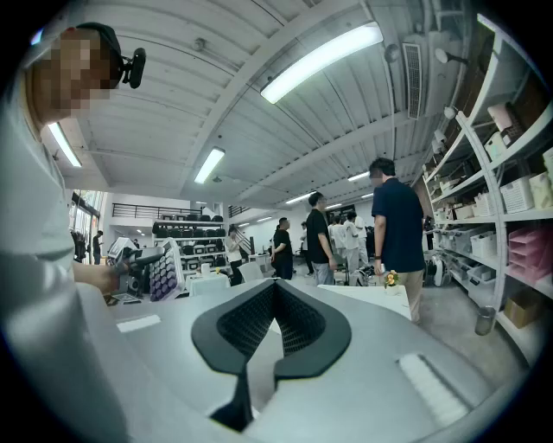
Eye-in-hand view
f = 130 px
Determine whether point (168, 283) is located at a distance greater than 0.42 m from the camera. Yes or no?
No
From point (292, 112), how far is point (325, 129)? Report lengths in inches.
27.6 in
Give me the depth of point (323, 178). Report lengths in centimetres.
385.4 cm
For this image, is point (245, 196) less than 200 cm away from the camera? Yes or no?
No
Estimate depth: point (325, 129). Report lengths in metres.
1.914 m
